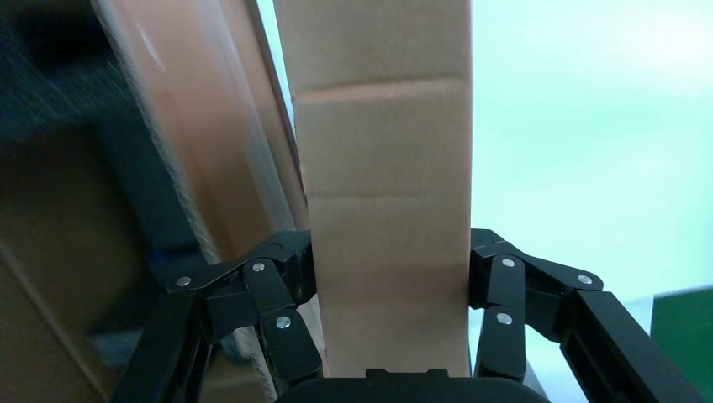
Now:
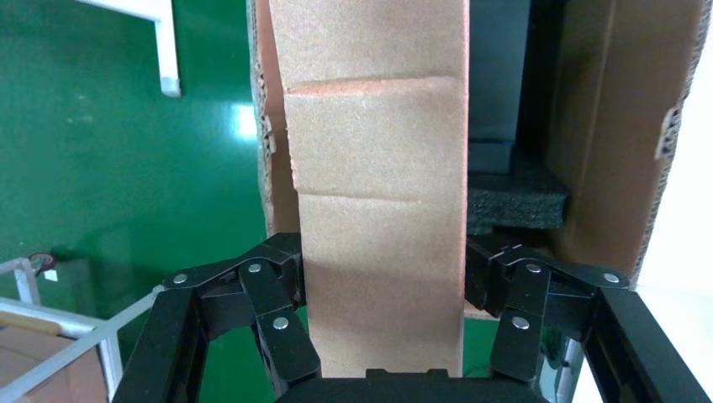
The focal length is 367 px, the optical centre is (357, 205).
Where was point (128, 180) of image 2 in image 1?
out of view
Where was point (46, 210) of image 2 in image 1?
out of view
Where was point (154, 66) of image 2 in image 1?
out of view
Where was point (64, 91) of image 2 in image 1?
out of view
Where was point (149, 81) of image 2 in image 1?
out of view
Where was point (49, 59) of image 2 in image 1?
out of view
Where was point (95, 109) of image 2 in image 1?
out of view
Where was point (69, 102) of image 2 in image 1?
out of view
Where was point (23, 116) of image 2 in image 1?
out of view
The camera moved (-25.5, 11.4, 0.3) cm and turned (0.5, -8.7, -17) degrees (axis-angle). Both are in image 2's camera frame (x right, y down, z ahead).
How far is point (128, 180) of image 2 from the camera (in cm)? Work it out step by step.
In image 1: out of view, so can't triangulate
Depth ≈ 150.6 cm
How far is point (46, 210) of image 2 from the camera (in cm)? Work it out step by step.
In image 1: out of view, so can't triangulate
Depth ≈ 169.5 cm
